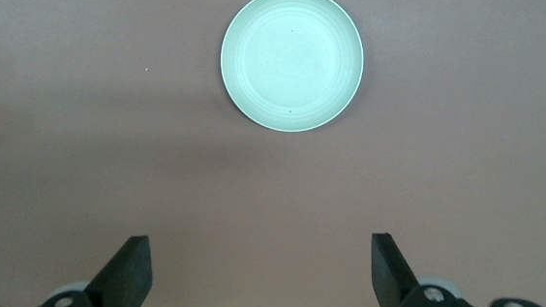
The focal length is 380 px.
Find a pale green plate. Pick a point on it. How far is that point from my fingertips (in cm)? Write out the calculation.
Where the fingertips would meet: at (261, 241), depth ~ 16.4 cm
Pale green plate: at (290, 49), depth ~ 60.9 cm
Ahead = object depth - fingertip depth = 60.9 - 16.4 = 44.5 cm
Right of the fingertips ~ 1.9 cm
Down from the fingertips ~ -14.9 cm
Straight-line distance = sqrt(ahead**2 + right**2 + down**2) = sqrt(44.5**2 + 1.9**2 + (-14.9)**2) = 47.0 cm
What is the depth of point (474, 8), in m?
0.602
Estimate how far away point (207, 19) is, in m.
0.604
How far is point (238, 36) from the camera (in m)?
0.598
